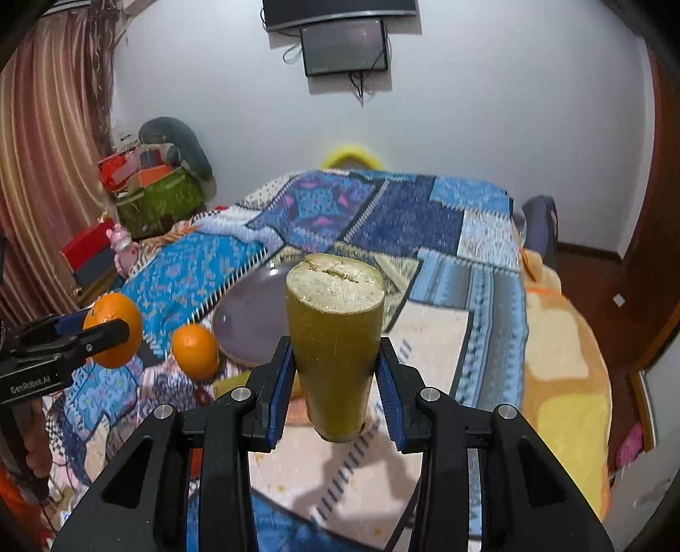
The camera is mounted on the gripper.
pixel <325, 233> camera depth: 503 millimeters
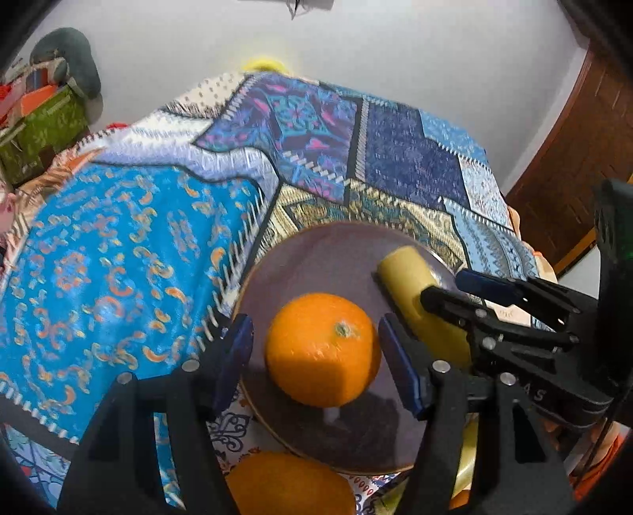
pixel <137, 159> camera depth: 188 millimeters
